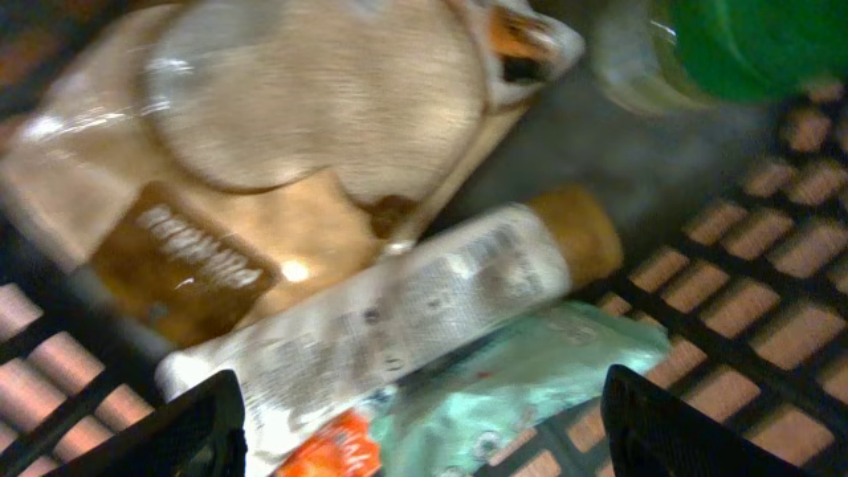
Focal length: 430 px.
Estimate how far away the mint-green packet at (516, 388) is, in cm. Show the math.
Actual size ≈ 3.5 cm
Opposite edges: (489, 342), (537, 423)
Size in the image = √((537 − 489)² + (423 − 342)²) = 94 px
Depth = focal length × actual size ÷ size in the image = 430 × 3.5 ÷ 94 = 16.0 cm
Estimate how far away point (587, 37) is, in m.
0.208
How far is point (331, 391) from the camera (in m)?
0.184
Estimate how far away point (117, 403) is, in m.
0.191
